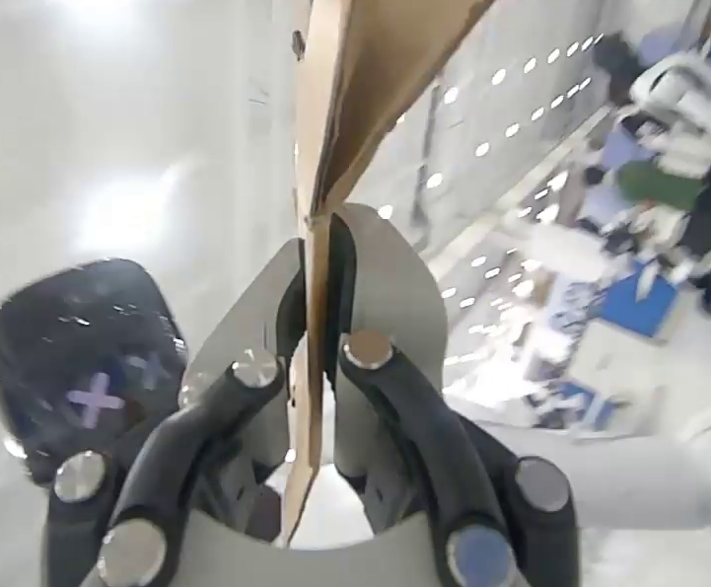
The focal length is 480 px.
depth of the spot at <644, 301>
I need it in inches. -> 171.7
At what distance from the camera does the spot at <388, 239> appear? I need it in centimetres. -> 11.4
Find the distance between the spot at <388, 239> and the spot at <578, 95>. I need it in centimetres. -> 815.2
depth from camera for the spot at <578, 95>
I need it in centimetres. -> 696.8
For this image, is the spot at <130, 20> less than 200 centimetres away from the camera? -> nope
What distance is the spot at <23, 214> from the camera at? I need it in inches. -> 117.1
